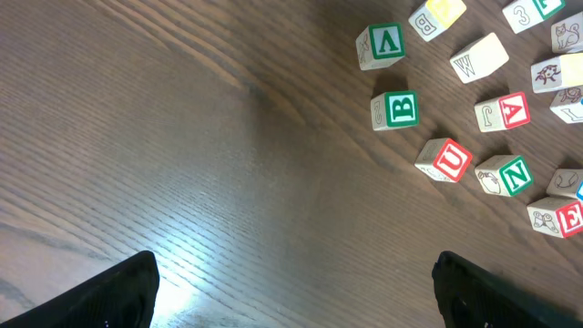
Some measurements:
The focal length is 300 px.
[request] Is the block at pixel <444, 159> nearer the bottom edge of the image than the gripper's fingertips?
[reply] No.
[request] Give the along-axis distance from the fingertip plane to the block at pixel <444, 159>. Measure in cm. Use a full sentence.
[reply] In the gripper's forward direction, the gap from the tips to the block at pixel <444, 159> measures 16.6 cm.
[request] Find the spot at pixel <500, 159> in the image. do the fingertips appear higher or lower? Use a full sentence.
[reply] In the image, the fingertips appear lower than the spot at pixel <500, 159>.
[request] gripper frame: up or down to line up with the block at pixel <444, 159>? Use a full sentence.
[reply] In gripper coordinates, pointing straight at the block at pixel <444, 159> requires the gripper to move down.
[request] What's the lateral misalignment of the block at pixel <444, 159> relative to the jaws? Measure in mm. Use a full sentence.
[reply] The horizontal offset in the image from the tool tip to the block at pixel <444, 159> is 134 mm to the right.
